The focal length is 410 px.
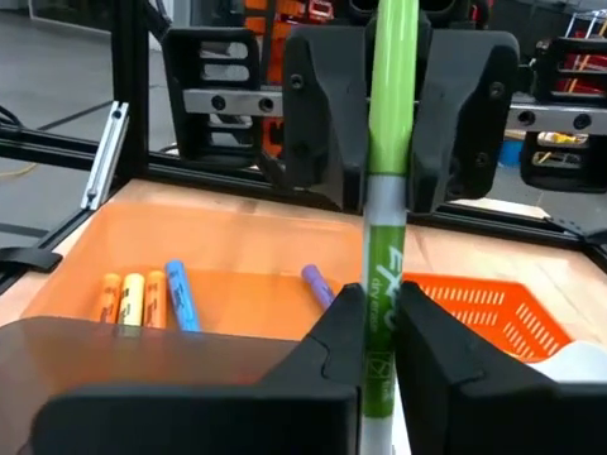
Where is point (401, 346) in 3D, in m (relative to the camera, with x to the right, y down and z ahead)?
(0.021, 0.025, 0.085)

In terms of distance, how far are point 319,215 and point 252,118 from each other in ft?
1.33

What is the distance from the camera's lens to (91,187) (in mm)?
514

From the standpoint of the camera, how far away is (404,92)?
9.6 centimetres

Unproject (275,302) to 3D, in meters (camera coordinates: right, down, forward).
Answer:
(-0.027, 0.074, 0.405)

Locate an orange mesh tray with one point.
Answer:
(482, 310)

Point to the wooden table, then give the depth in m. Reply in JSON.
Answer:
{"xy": [511, 248], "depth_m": 0.603}

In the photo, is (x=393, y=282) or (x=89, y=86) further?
(x=89, y=86)

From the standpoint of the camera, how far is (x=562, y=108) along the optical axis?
0.15 meters

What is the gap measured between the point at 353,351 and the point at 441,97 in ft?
0.27

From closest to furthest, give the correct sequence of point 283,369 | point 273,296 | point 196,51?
point 283,369 → point 196,51 → point 273,296

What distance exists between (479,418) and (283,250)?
41.1 centimetres

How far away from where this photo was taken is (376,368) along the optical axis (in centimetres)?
9.3

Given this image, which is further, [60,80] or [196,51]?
[60,80]

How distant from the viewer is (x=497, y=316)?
1.330 feet

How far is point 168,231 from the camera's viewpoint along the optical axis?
1.403 feet

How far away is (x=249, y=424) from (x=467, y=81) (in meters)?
0.12

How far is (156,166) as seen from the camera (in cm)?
60.6

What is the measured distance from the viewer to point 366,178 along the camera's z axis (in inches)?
3.85
